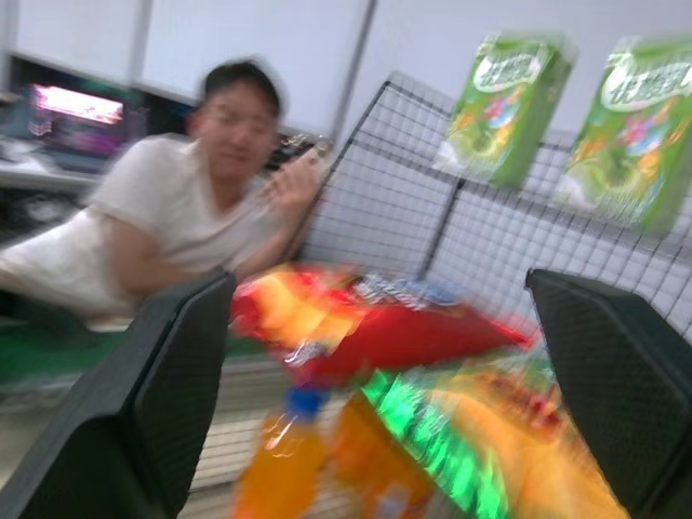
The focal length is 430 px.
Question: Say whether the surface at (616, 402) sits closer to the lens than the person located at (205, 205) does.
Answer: Yep.

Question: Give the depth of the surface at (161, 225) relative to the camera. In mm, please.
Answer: Approximately 847 mm.

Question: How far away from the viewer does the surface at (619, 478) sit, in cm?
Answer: Approximately 7.0 cm.

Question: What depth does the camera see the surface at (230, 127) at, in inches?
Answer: Approximately 33.1 in.

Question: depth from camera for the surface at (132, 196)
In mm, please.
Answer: Approximately 816 mm.

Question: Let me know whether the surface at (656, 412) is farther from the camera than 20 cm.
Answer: Nope.

